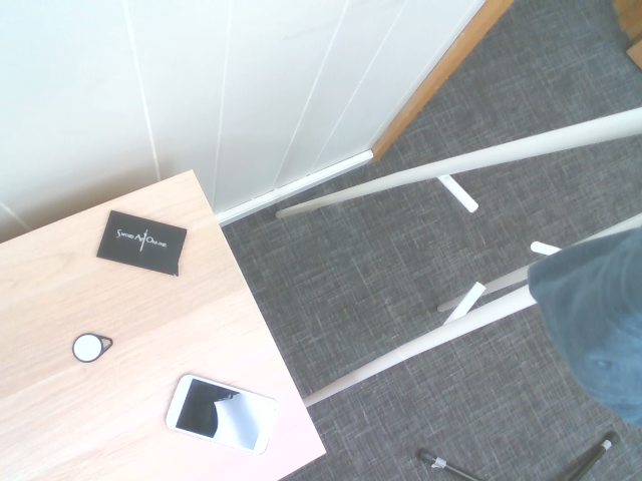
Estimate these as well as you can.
The estimated depth of the surface at x=288, y=256 from the camera is 5 feet.
The estimated depth of the surface at x=466, y=390 from the camera is 5 feet.
The estimated depth of the surface at x=362, y=170 from the camera is 5 feet.
The estimated depth of the surface at x=222, y=196 from the camera is 4 feet.
